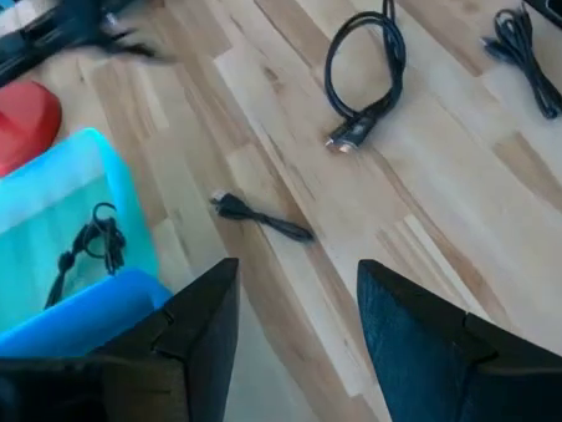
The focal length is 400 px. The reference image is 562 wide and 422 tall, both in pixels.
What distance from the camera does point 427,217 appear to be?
1.247ft

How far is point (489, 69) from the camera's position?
0.422 metres

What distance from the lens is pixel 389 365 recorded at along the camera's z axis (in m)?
0.087

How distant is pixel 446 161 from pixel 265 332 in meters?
0.240

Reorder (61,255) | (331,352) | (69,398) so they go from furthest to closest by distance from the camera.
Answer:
(61,255) → (331,352) → (69,398)

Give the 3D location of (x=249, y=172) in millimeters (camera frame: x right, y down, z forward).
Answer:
(-36, -43, 451)

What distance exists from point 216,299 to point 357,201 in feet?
1.109

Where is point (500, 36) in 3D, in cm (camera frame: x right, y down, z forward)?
(22.3, -17.7, 41.7)

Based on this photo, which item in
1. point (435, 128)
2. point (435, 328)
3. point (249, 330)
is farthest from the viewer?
point (435, 128)

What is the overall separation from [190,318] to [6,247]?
0.549 meters

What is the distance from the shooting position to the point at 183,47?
55.9 cm

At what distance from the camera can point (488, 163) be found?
385 mm

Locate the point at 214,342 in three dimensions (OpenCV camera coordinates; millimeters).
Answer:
(-12, 24, 72)

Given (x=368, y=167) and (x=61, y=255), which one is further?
(x=61, y=255)

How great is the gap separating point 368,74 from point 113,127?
33.6 centimetres

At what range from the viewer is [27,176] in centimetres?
46.7

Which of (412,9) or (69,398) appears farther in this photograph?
(412,9)

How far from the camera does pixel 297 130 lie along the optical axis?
1.494ft

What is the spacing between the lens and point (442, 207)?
14.97 inches

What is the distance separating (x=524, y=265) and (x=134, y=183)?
1.374 ft

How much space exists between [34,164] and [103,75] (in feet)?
0.641

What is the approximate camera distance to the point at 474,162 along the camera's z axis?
38.8 cm

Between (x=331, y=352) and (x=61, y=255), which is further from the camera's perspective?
(x=61, y=255)
